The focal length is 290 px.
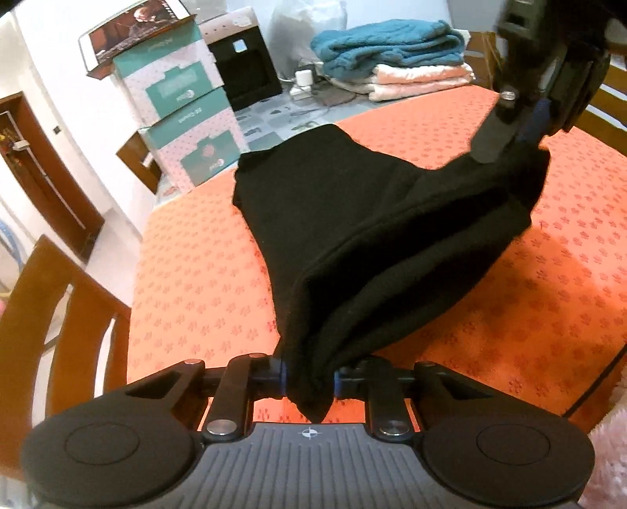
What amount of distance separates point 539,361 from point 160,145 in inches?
23.12

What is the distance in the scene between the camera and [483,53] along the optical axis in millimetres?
749

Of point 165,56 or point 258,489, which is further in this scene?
point 165,56

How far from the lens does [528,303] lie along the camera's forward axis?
0.625ft

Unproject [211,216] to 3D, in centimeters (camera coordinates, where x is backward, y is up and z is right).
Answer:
(-41.8, 8.5, -14.5)

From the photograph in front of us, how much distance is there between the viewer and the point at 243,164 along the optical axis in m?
0.41

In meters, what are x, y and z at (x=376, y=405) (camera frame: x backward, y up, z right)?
(-0.070, -0.034, 0.018)

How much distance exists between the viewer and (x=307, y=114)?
627 mm

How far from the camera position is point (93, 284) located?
1.551 ft

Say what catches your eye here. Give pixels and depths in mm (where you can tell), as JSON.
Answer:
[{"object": "black garment", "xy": [352, 235]}, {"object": "orange desk", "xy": [196, 274], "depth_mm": 338}]

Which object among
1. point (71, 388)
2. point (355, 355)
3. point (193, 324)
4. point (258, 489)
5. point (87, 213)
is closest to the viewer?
point (258, 489)

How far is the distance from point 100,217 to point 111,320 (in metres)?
3.19

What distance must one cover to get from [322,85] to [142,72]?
62.3cm

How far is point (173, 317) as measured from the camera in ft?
0.98

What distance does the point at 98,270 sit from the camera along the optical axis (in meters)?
2.17

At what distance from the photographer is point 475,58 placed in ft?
2.66

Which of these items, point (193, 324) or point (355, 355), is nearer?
point (355, 355)
